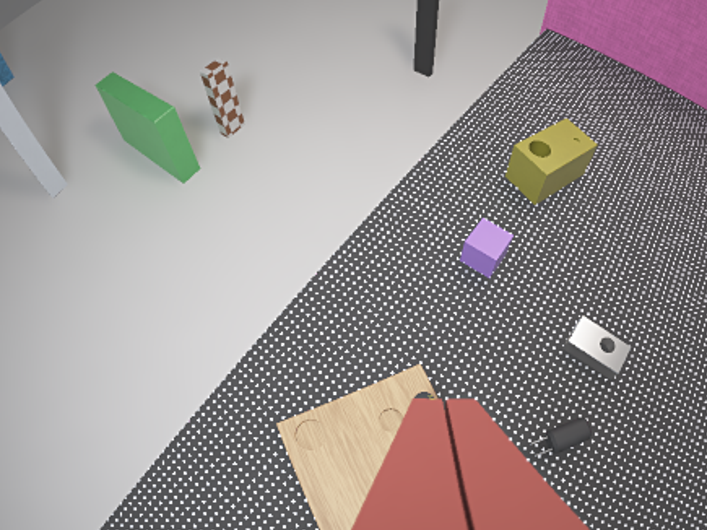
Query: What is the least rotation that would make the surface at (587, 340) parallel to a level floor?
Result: 1 deg
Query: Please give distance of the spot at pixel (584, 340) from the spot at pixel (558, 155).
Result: 8.9 inches
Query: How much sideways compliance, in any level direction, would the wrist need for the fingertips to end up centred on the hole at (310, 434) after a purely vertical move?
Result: 4.0 inches
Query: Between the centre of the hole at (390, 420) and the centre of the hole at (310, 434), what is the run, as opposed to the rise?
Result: 3.1 inches
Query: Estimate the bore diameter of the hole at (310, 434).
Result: 1.2 inches
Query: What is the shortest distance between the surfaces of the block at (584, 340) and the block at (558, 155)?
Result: 6.4 inches
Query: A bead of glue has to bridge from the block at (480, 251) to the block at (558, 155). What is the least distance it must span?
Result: 3.4 inches
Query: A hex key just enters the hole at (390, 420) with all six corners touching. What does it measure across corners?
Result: 0.9 inches
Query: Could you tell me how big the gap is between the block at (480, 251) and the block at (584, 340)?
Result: 4.3 inches
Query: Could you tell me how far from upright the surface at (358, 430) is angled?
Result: 90 deg
